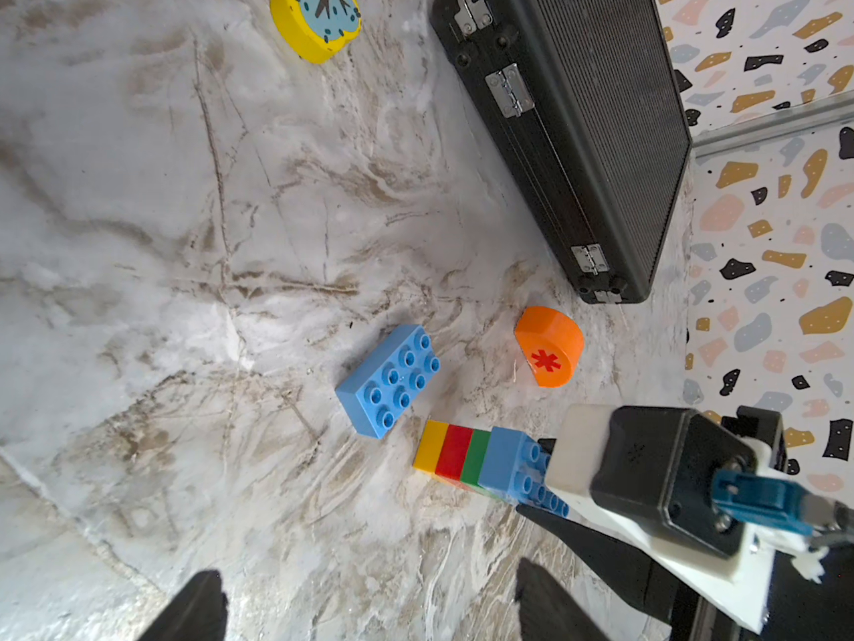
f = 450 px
Query: What is the length of the loose blue brick at its widest or tallest, whichever is longer in cm? No need to be exact. Just the number.
Result: 7
Query: What's the z-distance of the red asterisk from the camera in cm? No need to be exact. Just the number.
Result: 38
Query: Width across the loose blue brick, please. (Unit: cm) No need to be exact. Just the number.
Result: 4
Query: Let me know the depth of the black case. (Unit: cm) No need to be exact. Just the number.
Result: 30
Query: Distance of the loose blue brick from the lens in cm? No need to be exact. Just the number.
Result: 25
Query: I want to know how far the black case at [565, 99] is from the loose blue brick at [388, 380]. (Unit: cm) No need to be exact. Just the number.
Result: 22
